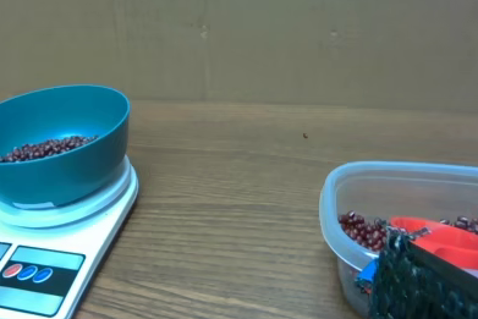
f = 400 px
[request] how far is the bowl at [59, 113] off the gripper centerline, left or right (centimeters)?
[reply] 15.2 cm left
[request] Right or left: which way to slide the gripper toward the scale at [53, 241]?
[reply] left
[request] Forward distance along the tool axis, fingertips to the red measuring scoop at [461, 247] (centimeters)?
[reply] 13.5 cm
[request] What's the horizontal offset of the red measuring scoop at [461, 247] from the tool tip in this view (centimeters)?
[reply] 18.7 cm right
